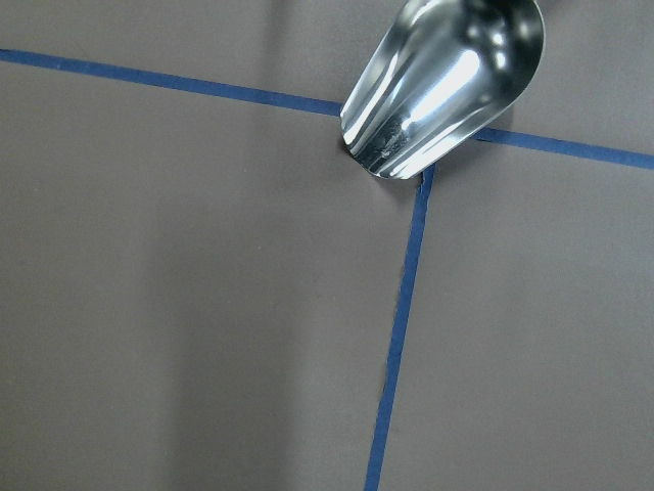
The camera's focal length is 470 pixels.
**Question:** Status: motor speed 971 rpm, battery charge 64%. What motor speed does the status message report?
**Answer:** 971 rpm

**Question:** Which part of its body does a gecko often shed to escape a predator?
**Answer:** A gecko often sheds its tail to escape a predator.

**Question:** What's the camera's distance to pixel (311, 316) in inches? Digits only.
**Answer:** 14.0

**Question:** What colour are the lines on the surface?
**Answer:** Blue

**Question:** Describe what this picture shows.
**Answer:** A shiny, scoop-like metal object lies on a plain grey-brown surface marked with blue lines.

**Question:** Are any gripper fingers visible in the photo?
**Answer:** No, none are visible

